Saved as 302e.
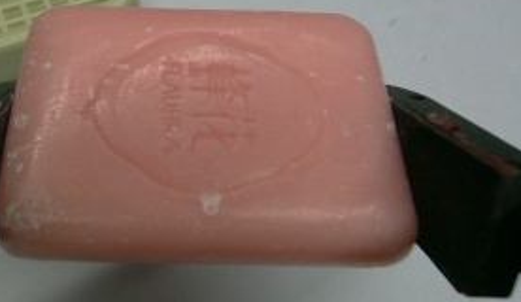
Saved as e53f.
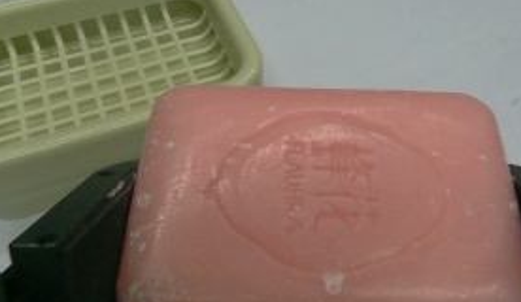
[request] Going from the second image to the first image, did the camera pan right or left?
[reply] right
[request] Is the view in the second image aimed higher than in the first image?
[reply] yes
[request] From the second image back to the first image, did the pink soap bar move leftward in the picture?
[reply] yes
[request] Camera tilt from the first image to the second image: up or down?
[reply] up
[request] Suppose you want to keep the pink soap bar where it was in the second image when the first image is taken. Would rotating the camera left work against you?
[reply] no
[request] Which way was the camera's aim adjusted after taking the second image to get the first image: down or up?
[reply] down
